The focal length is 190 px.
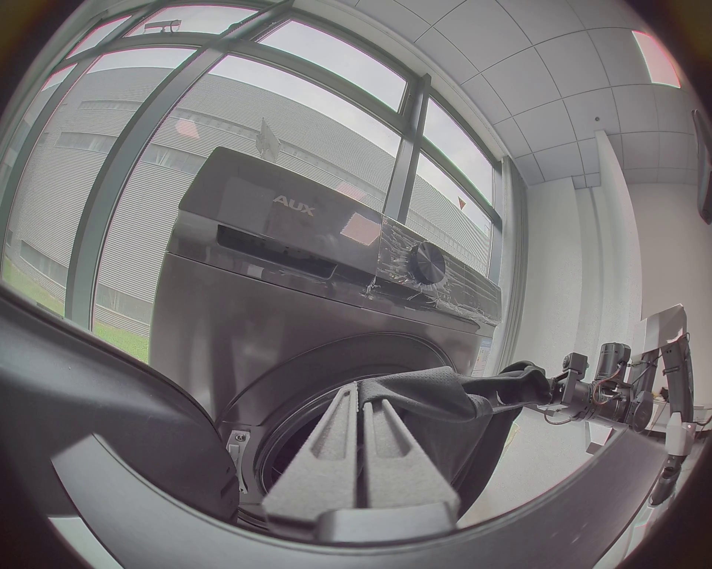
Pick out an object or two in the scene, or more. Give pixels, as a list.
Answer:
- white panelled ceiling (586, 66)

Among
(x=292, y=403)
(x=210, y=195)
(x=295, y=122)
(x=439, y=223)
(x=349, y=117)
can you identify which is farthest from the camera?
(x=439, y=223)

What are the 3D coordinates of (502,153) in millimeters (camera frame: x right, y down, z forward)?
(1761, -1567, 1663)

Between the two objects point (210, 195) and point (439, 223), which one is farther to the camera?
point (439, 223)

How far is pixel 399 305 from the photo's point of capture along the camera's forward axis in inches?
9.39

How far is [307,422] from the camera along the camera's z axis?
0.20 meters

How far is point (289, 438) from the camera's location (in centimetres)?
18.9

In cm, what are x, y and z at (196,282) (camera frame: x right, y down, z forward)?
(-14.4, -0.1, 14.4)

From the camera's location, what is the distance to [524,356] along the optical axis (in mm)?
1673

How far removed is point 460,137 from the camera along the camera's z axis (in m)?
1.49

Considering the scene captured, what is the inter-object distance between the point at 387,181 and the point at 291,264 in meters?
1.21

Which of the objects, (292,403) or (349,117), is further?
(349,117)

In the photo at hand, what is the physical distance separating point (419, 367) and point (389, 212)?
3.281 ft

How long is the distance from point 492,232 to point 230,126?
2444 millimetres

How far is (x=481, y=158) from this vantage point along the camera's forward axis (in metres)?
1.71

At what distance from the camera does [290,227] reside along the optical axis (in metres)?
0.17

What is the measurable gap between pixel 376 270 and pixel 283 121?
3.718 feet

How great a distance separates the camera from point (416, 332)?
0.26 m
